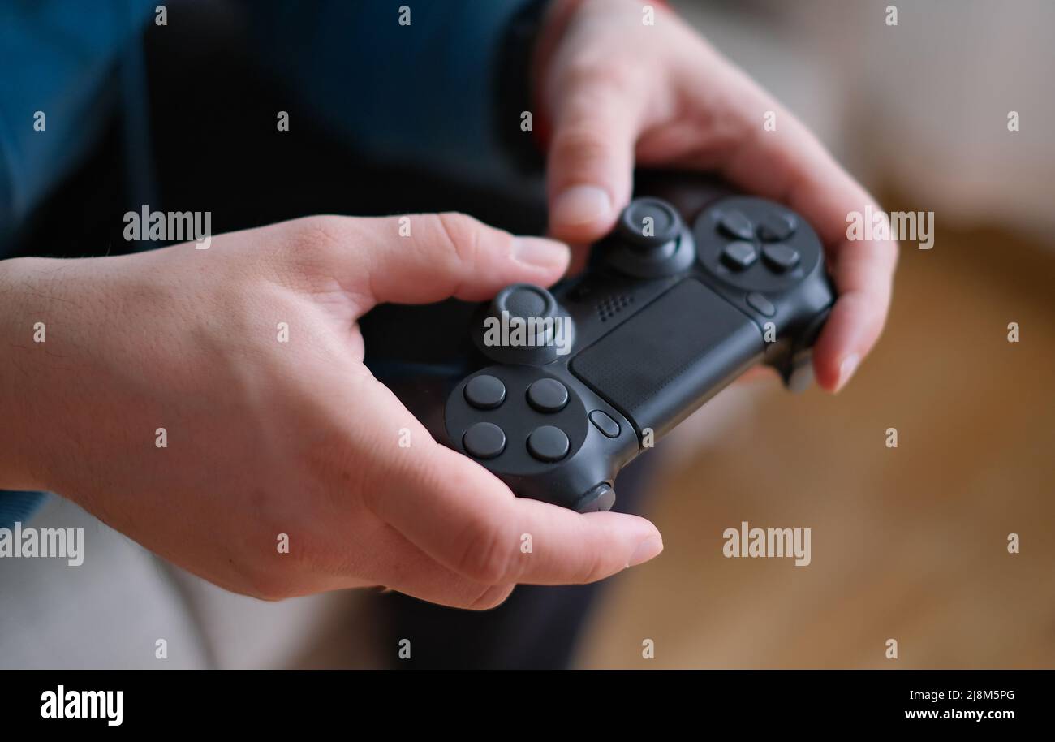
[request] Camera-to-controller touchpad range (cm)?
[reply] 40
[request] If I drew a straight line from the controller touchpad at (670, 355) to the black game controller at (636, 340), how long would it be (cm)?
[reply] 1
